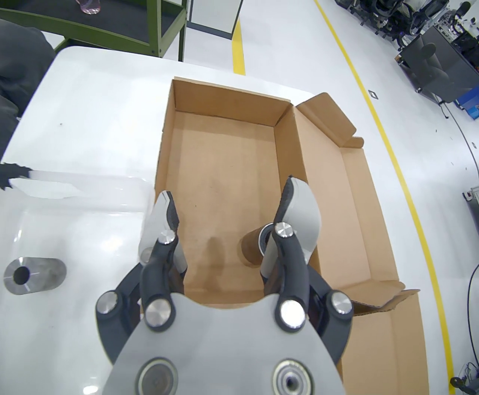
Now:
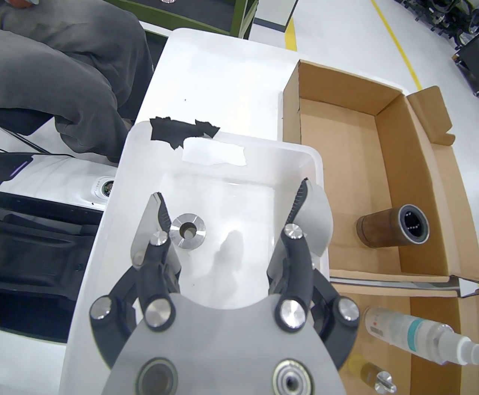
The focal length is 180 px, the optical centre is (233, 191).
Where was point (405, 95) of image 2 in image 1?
[295, 105]
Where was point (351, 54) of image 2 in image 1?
[298, 60]
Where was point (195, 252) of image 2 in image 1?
[56, 292]
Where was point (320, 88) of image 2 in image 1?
[208, 104]
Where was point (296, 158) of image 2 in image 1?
[135, 188]
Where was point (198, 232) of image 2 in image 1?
[32, 276]
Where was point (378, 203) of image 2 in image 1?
[267, 216]
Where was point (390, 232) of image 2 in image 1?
[255, 252]
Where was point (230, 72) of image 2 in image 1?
[117, 90]
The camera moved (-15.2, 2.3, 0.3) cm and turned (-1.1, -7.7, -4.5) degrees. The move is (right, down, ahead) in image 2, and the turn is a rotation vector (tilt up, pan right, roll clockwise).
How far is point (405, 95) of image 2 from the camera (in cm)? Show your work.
Match in image 1: (295, 105)
Lens distortion: too large to triangulate
Depth by eye ≈ 30.2 cm
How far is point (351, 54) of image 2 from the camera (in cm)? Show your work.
Match in image 1: (298, 60)
Lens distortion: too large to triangulate
Depth by eye ≈ 152.1 cm
